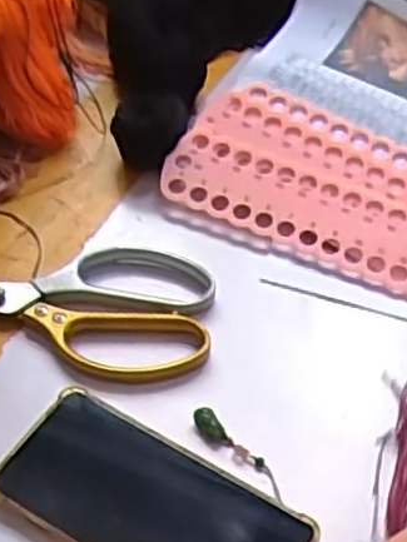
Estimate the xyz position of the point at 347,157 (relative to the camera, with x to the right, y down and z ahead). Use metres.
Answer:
(0.098, -0.075, 0.565)

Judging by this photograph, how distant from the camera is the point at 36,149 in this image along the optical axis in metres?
0.593

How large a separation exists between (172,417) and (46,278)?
0.121 m

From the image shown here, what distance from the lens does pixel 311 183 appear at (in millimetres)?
555

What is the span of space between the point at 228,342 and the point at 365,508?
13.2cm

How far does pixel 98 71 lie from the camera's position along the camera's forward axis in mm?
661

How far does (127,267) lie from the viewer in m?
0.518

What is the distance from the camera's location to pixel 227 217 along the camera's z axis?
1.801 ft

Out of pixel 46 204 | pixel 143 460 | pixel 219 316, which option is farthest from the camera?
pixel 46 204

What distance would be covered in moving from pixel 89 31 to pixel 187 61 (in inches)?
4.30

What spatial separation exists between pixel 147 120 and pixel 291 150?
0.100 meters

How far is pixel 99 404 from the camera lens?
441mm

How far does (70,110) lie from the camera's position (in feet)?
1.941

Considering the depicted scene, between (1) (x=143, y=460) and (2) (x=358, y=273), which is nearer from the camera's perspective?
(1) (x=143, y=460)

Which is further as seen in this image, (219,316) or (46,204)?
(46,204)

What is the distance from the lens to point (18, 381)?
45.7 cm

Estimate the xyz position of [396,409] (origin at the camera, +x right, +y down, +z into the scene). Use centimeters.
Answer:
(11.3, 8.1, 45.7)

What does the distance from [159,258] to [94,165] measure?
10.8 cm

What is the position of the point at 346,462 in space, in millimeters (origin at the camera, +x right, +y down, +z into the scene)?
(80, 107, 435)

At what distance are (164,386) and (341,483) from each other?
0.384ft

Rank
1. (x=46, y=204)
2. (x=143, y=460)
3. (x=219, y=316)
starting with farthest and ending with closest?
(x=46, y=204)
(x=219, y=316)
(x=143, y=460)

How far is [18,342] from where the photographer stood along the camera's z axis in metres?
0.479
